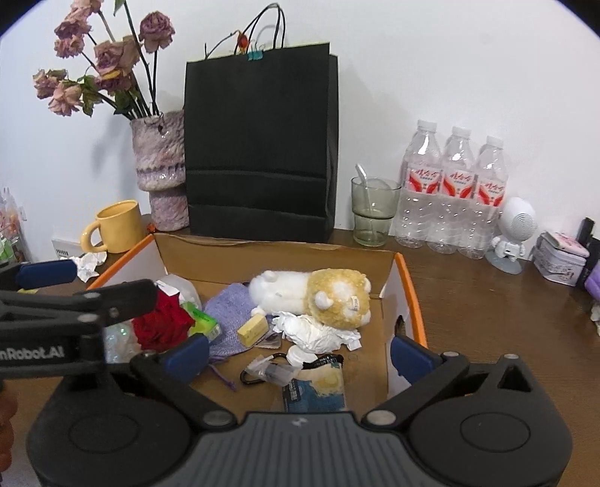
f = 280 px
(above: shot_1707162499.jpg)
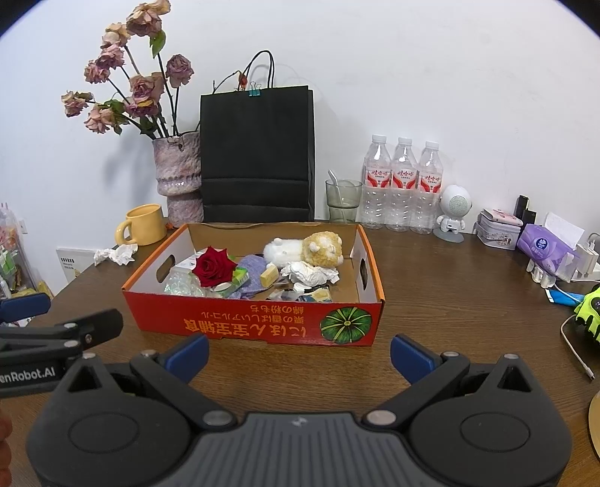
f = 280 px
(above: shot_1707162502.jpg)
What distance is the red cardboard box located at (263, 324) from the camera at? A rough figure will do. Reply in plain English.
The estimated depth of the red cardboard box located at (263, 324) from the camera is 317mm.
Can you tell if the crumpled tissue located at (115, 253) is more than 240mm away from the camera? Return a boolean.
True
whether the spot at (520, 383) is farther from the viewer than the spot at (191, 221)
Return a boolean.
False
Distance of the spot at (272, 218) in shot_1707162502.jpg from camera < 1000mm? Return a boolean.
True
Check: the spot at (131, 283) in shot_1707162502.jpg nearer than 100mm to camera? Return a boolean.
False
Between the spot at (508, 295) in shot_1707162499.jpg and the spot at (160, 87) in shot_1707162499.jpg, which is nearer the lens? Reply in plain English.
Between the spot at (160, 87) in shot_1707162499.jpg and the spot at (508, 295) in shot_1707162499.jpg, the one that comes first in depth is the spot at (508, 295) in shot_1707162499.jpg.
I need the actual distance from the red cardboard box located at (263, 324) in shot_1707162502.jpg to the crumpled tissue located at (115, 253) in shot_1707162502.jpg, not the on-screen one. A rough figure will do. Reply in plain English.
The red cardboard box located at (263, 324) in shot_1707162502.jpg and the crumpled tissue located at (115, 253) in shot_1707162502.jpg sit about 441mm from each other.
